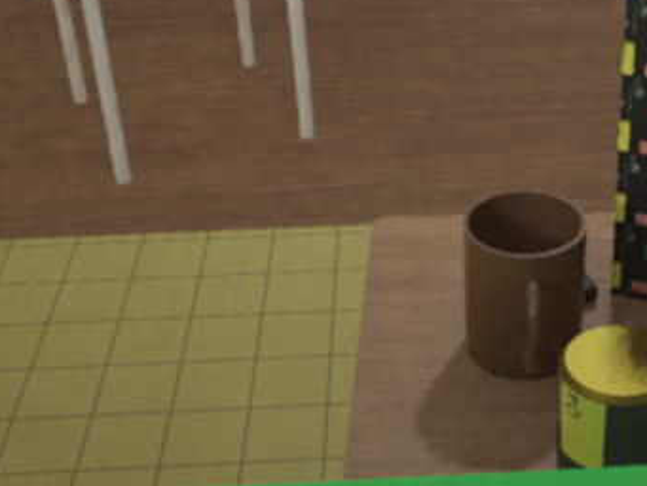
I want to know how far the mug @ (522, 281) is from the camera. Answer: 0.871 m
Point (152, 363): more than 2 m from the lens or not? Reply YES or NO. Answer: NO
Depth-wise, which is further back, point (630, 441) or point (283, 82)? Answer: Point (283, 82)
